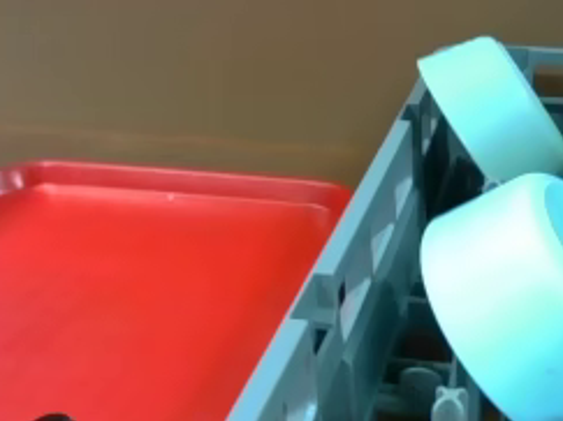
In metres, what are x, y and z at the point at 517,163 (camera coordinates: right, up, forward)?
(0.130, 0.026, 0.399)

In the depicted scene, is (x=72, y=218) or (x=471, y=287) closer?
(x=471, y=287)

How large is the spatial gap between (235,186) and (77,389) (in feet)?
0.69

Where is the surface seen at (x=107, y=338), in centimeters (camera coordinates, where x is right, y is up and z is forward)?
(-9.0, -6.9, 44.1)

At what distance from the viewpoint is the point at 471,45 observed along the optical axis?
1.409ft

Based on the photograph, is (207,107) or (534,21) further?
(207,107)

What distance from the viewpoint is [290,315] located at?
272mm

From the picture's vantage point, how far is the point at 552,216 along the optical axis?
0.27 m

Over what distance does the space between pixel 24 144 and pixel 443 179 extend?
40.1cm

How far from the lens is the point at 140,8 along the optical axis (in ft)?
2.16

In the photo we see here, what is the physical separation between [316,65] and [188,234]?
0.608ft

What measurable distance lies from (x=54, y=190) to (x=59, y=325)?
7.11 inches

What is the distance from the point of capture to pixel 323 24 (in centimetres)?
60.5

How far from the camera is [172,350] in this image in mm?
423

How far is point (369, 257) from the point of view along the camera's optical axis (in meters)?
0.34

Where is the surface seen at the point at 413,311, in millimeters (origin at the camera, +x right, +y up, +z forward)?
(73, -55, 410)

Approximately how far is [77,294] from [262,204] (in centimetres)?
14.3

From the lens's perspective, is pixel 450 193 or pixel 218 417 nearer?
pixel 218 417

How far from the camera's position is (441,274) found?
10.84 inches

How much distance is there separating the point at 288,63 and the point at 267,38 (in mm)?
26

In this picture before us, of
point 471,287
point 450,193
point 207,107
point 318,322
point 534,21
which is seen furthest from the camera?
point 207,107

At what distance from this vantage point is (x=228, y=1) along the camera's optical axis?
2.053 feet

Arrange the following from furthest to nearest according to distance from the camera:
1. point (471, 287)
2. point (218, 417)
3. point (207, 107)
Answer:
1. point (207, 107)
2. point (218, 417)
3. point (471, 287)
